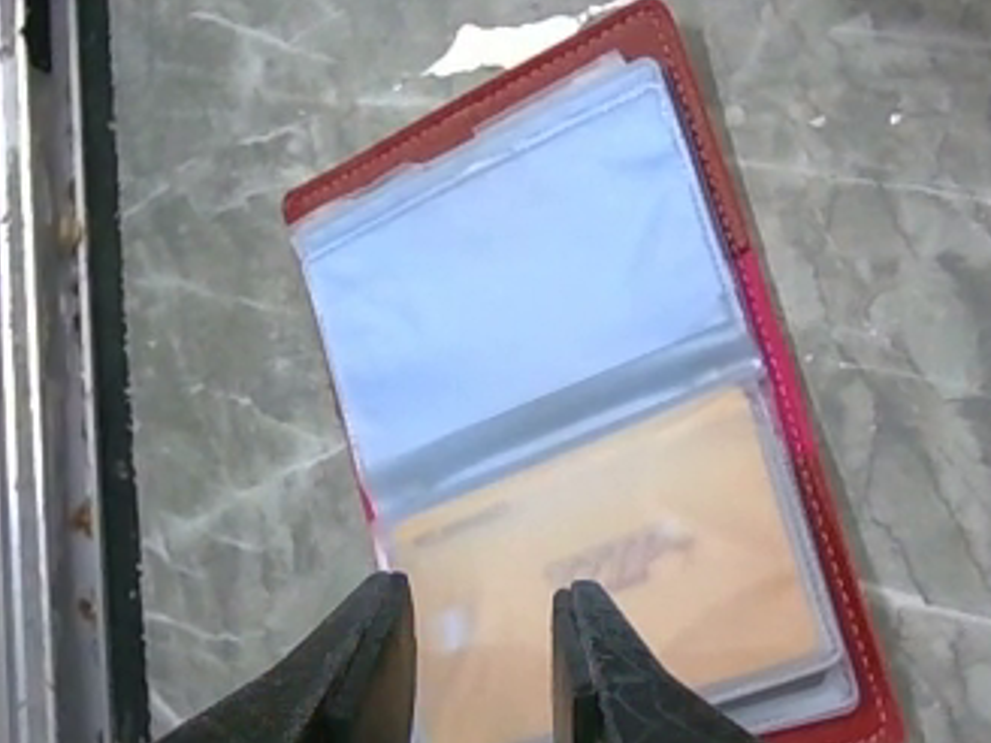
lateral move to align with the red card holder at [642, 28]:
right by 26 mm
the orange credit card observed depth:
235 mm
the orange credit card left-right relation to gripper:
right
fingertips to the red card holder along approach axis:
143 mm
